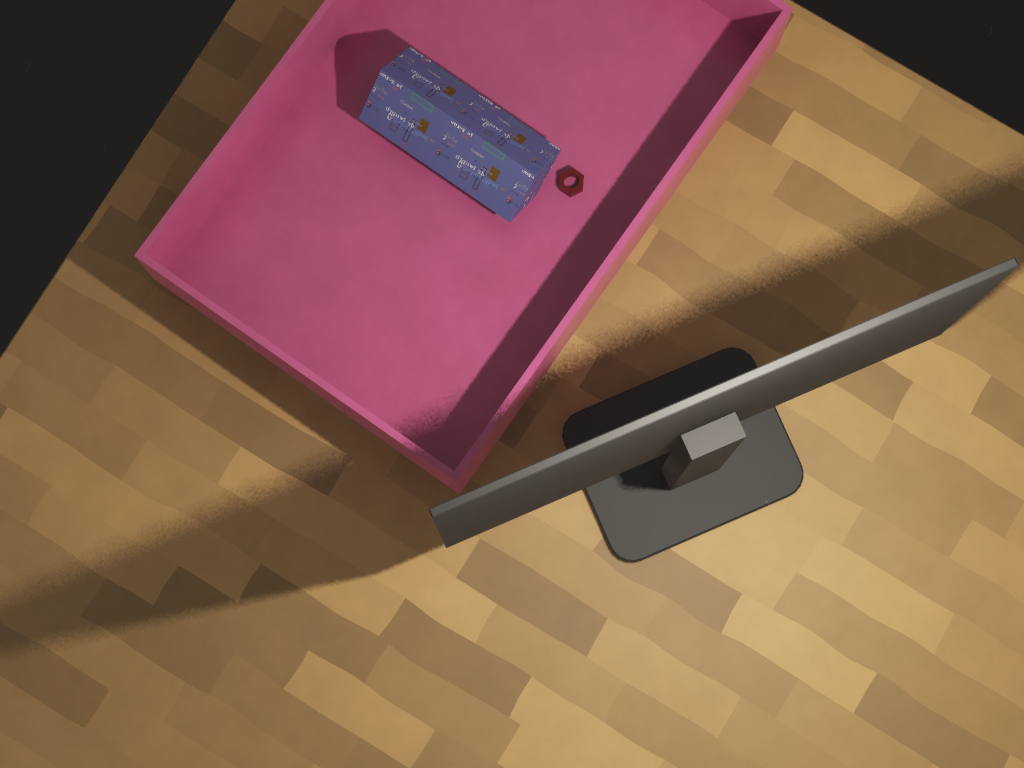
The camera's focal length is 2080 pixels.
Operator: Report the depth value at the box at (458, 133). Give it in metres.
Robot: 2.16
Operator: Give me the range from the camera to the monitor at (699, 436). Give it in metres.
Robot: 1.91
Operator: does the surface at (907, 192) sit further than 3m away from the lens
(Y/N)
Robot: N
